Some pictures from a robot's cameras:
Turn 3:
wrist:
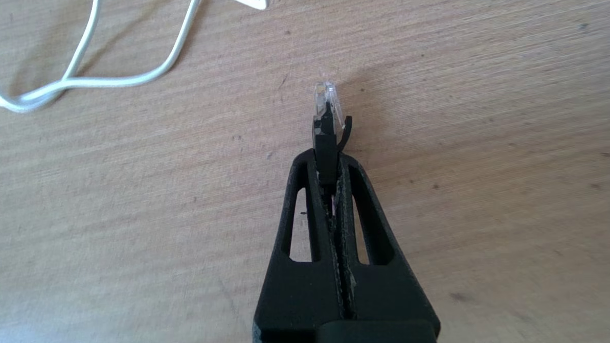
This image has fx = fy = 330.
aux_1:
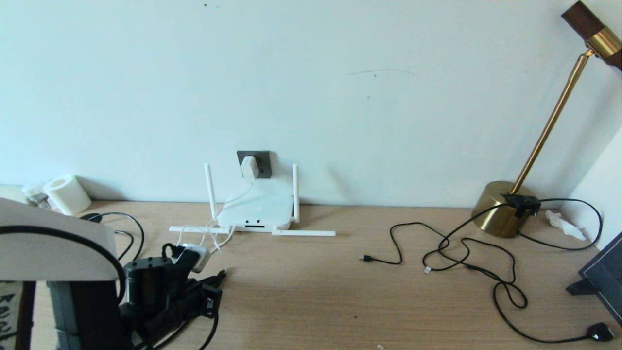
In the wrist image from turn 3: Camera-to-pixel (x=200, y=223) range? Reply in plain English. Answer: It's 13.1 cm away.
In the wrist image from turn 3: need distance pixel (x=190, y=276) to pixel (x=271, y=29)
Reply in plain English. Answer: Around 11.0 cm.
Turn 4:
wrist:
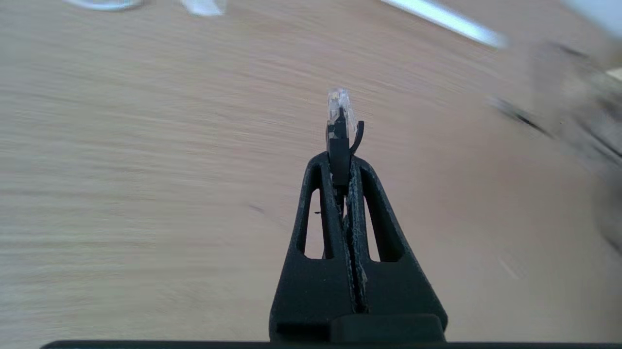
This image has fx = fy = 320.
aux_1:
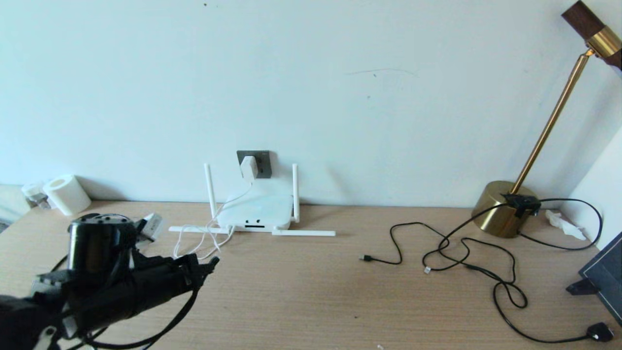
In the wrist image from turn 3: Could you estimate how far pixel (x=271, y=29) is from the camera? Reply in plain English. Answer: 14.8 cm or so.
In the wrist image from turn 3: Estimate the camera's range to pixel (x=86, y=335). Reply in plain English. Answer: Depth: 12.4 cm.
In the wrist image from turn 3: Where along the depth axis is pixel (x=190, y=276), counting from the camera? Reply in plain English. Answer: 12.7 cm.
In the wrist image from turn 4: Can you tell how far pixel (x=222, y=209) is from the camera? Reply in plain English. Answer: Close to 20.9 cm.
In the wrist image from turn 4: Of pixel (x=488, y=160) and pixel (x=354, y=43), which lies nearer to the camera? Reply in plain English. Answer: Pixel (x=354, y=43) is closer.
